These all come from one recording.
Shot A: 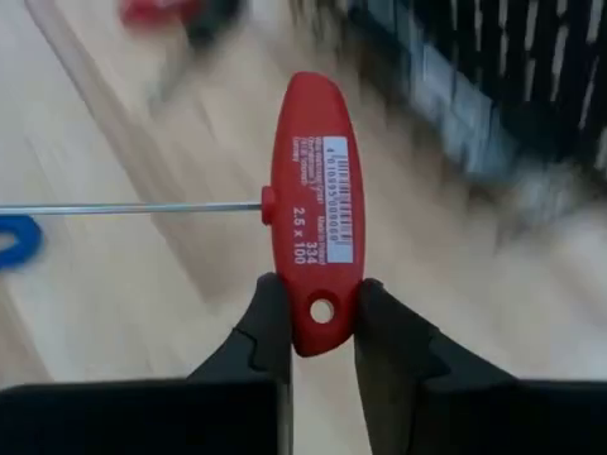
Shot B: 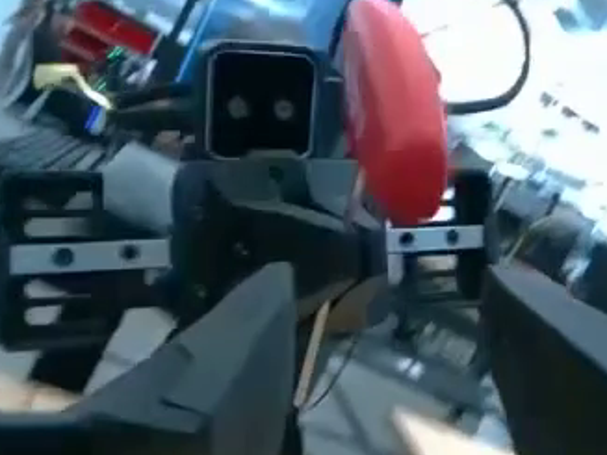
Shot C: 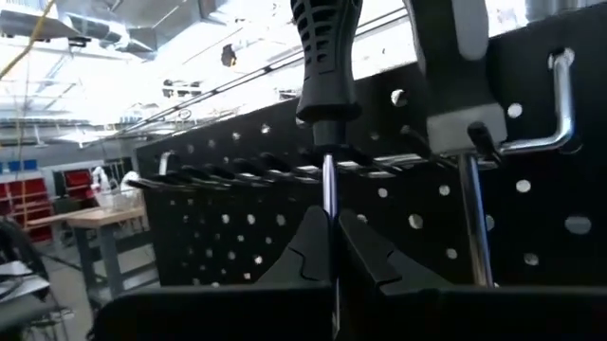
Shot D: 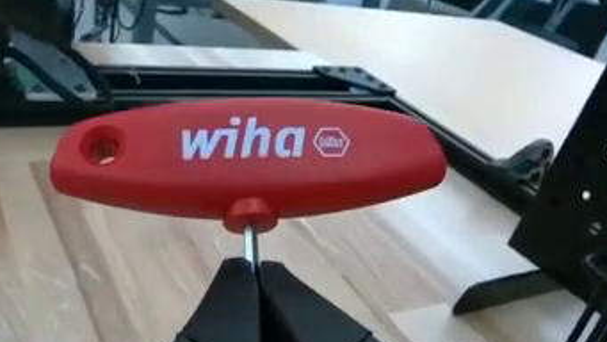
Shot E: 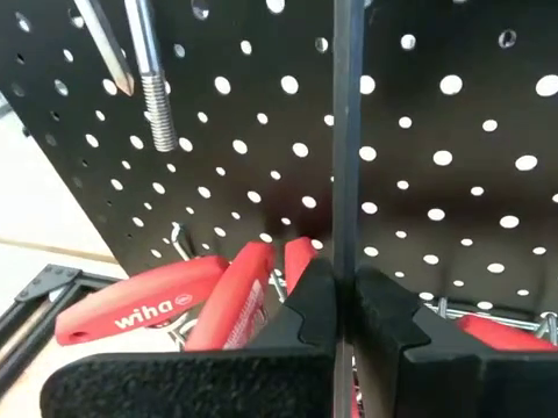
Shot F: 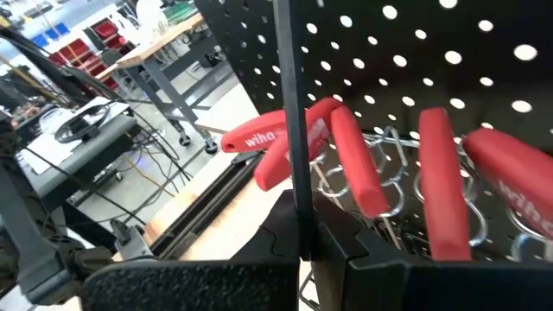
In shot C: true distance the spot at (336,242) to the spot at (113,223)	2.492 metres
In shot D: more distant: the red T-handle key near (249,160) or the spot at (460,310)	The spot at (460,310)
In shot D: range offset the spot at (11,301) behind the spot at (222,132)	0.127 metres
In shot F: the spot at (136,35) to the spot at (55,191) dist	1.975 metres
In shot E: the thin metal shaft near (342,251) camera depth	0.086 metres
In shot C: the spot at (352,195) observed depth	0.139 metres
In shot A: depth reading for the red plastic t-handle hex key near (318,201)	0.098 metres
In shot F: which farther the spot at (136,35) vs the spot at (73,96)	The spot at (136,35)
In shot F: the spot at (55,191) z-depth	0.640 metres
